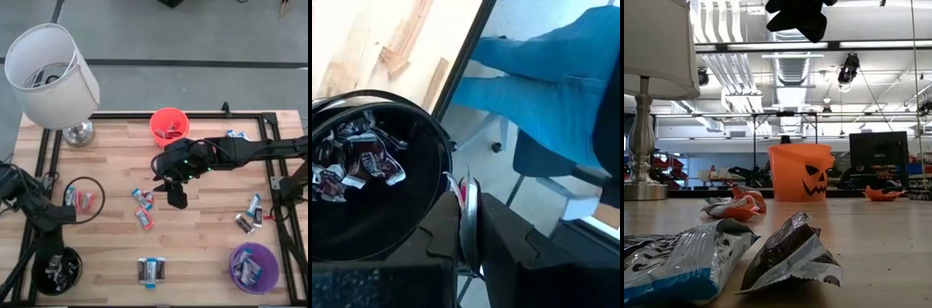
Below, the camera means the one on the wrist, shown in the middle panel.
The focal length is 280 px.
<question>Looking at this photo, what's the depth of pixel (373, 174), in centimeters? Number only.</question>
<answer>27.8</answer>
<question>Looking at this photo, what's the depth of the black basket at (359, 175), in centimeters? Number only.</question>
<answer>27.4</answer>
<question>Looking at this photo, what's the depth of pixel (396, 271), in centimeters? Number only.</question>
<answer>3.4</answer>
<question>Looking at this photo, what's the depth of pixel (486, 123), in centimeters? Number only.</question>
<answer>164.3</answer>
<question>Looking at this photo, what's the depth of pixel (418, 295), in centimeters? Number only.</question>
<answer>3.5</answer>
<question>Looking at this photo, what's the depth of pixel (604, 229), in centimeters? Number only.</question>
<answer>263.2</answer>
